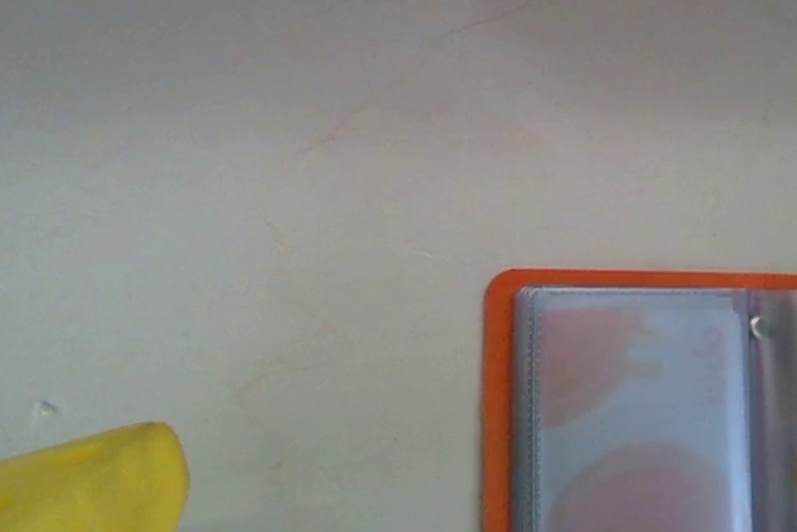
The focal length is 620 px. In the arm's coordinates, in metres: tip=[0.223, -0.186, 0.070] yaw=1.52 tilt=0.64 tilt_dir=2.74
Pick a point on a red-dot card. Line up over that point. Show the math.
Red-dot card: pixel (604, 507)
Where the gripper would land: (431, 404)
Error right in the image: about 0.039 m
Error up in the image: about -0.023 m
Image right, in the arm's axes = (cos(yaw), sin(yaw)) = (cos(1.52), sin(1.52)) = (0.051, 0.999)
Image up, in the arm's axes = (-sin(yaw), cos(yaw)) = (-0.999, 0.051)
Move = error right * image right + error up * image up = 0.039 * (0.051, 0.999) + (-0.023) * (-0.999, 0.051) = (0.025, 0.038) m
New position = tip + move = (0.223, -0.186) + (0.025, 0.038) = (0.248, -0.148) m
Length of the move = sqrt(0.025^2 + 0.038^2) = 0.045 m
Lined up already (within 0.02 m)? 0.045 >= 0.02, so no
